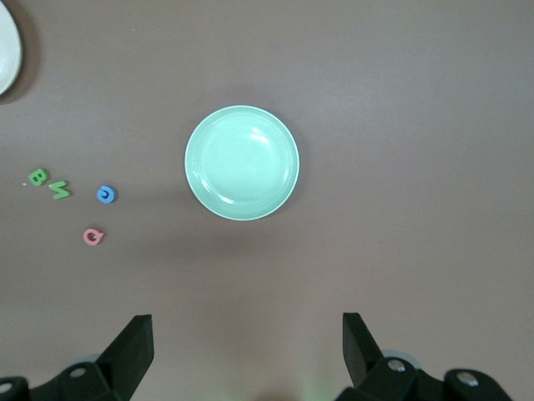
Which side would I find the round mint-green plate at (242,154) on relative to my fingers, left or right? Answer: The answer is left.
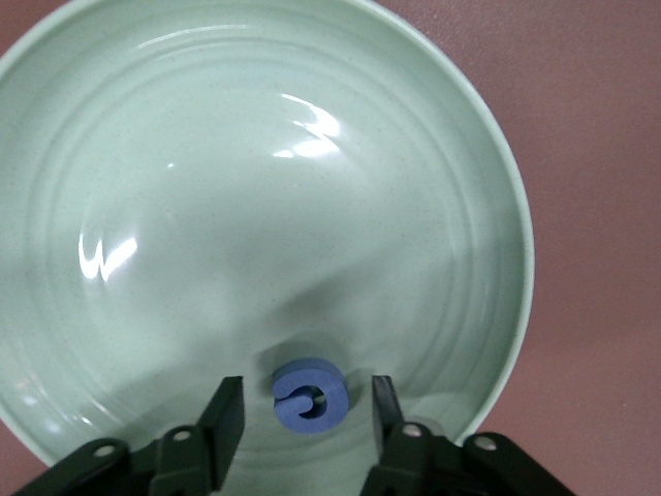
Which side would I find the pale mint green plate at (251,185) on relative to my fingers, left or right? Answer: The answer is left.
